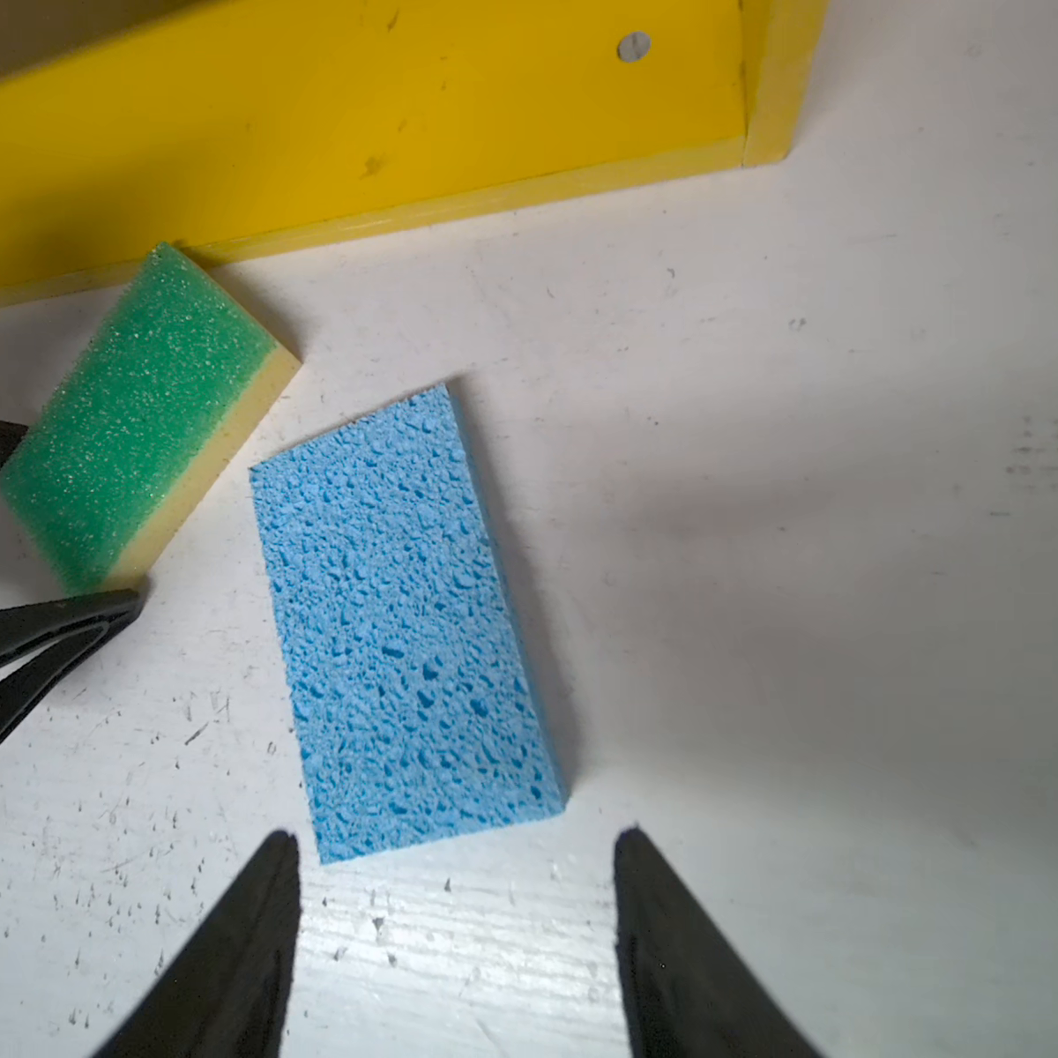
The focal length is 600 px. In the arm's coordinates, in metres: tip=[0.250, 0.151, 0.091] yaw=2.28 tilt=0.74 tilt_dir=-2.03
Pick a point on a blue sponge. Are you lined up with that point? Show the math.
Blue sponge: pixel (427, 758)
Going straight down, the gripper lands at: (539, 775)
Gap right in the image ≈ -0.032 m
Gap up in the image ≈ 0.003 m
Image right, in the arm's axes = (cos(yaw), sin(yaw)) = (cos(2.28), sin(2.28)) = (-0.651, 0.759)
Image up, in the arm's axes = (-sin(yaw), cos(yaw)) = (-0.759, -0.651)
Move = gap right · image right + gap up · image up = -0.032 · (-0.651, 0.759) + 0.003 · (-0.759, -0.651) = (0.019, -0.026) m
Target = tip + move = (0.250, 0.151) + (0.019, -0.026) = (0.269, 0.125) m
Distance to move = √(0.019² + (-0.026)²) = 0.032 m
Lined up (within 0.02 m)? 0.032 ≥ 0.02, so no
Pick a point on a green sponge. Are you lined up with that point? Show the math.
Green sponge: pixel (168, 391)
Going straight down, the gripper lands at: (539, 775)
Gap right in the image ≈ -0.132 m
Gap up in the image ≈ 0.118 m
Image right, in the arm's axes = (cos(yaw), sin(yaw)) = (cos(2.28), sin(2.28)) = (-0.651, 0.759)
Image up, in the arm's axes = (-sin(yaw), cos(yaw)) = (-0.759, -0.651)
Move = gap right · image right + gap up · image up = -0.132 · (-0.651, 0.759) + 0.118 · (-0.759, -0.651) = (-0.004, -0.177) m
Target = tip + move = (0.250, 0.151) + (-0.004, -0.177) = (0.246, -0.026) m
Distance to move = √((-0.004)² + (-0.177)²) = 0.177 m
Lined up (within 0.02 m)? 0.177 ≥ 0.02, so no
